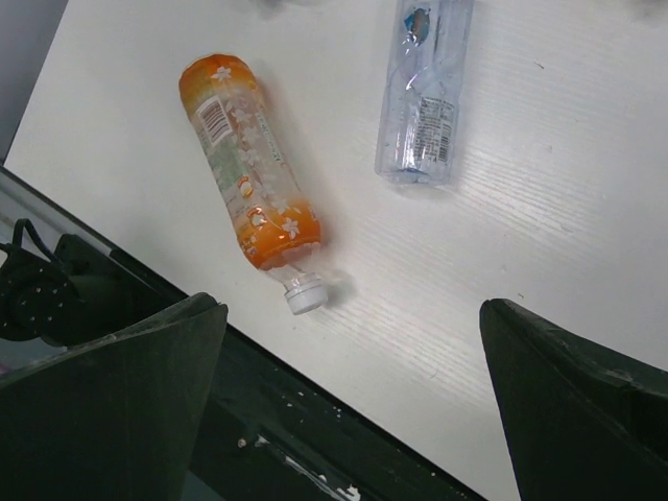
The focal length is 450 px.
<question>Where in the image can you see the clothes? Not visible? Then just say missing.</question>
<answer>missing</answer>
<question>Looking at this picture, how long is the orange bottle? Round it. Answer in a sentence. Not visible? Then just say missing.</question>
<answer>The span of the orange bottle along its longest direction is 0.22 meters.</answer>
